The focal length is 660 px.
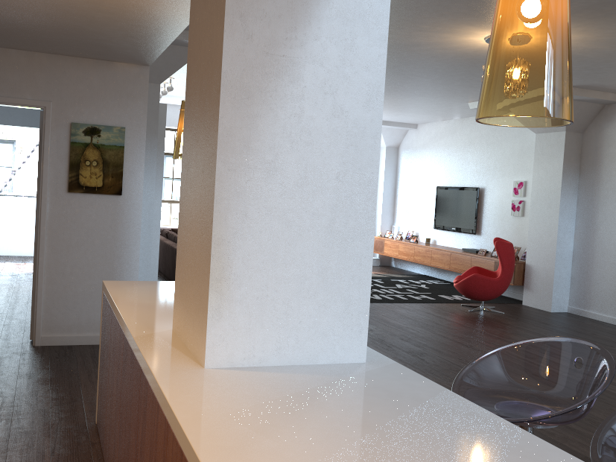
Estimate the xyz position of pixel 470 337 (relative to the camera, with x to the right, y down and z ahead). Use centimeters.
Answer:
(178, 116, 728)

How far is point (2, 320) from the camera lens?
6.58 m

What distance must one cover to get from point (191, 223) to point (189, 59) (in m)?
0.68

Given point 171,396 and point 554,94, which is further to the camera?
point 171,396

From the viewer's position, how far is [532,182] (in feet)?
32.2

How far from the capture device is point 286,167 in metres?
2.25

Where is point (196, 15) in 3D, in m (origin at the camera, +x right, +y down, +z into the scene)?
(-0.44, -0.84, 2.56)

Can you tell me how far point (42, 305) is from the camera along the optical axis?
5673 millimetres

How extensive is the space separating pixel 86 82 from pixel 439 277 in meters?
8.42

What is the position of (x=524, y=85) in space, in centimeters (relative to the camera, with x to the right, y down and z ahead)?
(32, -22, 99)

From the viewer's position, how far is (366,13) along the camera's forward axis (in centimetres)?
232

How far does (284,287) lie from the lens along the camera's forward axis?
2283 mm

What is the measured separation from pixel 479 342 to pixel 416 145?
710cm

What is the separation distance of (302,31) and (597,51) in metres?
5.11

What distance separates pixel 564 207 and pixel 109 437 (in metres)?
7.74

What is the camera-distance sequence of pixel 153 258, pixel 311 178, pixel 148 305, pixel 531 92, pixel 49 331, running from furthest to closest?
pixel 153 258 → pixel 49 331 → pixel 148 305 → pixel 311 178 → pixel 531 92

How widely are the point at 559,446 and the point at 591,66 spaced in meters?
4.50

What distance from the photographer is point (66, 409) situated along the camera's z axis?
417 cm

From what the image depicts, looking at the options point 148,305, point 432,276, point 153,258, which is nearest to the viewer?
point 148,305

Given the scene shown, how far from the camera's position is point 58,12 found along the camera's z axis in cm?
412

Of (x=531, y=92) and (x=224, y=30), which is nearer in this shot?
(x=531, y=92)

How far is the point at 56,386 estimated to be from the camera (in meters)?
4.62

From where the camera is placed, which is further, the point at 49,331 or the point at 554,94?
the point at 49,331
